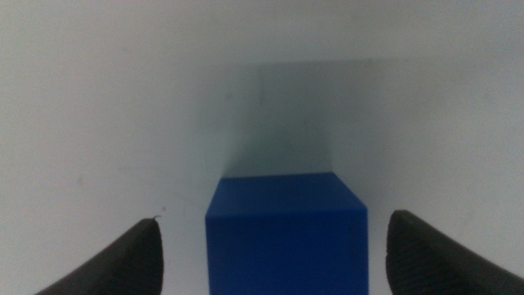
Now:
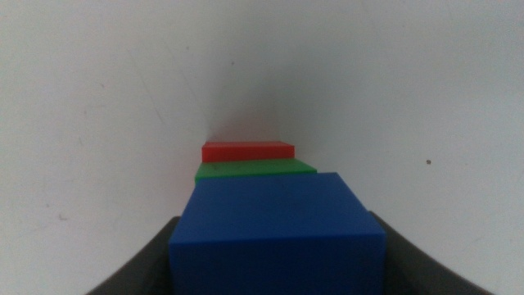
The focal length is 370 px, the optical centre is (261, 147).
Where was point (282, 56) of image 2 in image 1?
out of view
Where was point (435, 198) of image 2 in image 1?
out of view
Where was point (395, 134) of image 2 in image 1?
out of view
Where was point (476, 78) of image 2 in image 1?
out of view
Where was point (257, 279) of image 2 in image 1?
moved
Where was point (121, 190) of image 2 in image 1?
out of view
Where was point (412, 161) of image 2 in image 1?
out of view
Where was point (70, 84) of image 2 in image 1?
out of view
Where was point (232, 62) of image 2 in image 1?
out of view
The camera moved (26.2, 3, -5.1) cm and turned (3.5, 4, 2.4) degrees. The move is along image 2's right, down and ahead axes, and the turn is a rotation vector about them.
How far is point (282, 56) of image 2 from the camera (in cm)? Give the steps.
In image 1: out of view, so can't triangulate
Estimated depth ≈ 24.0 cm
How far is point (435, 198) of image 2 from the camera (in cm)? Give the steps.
In image 1: out of view, so can't triangulate
Estimated depth ≈ 25.8 cm
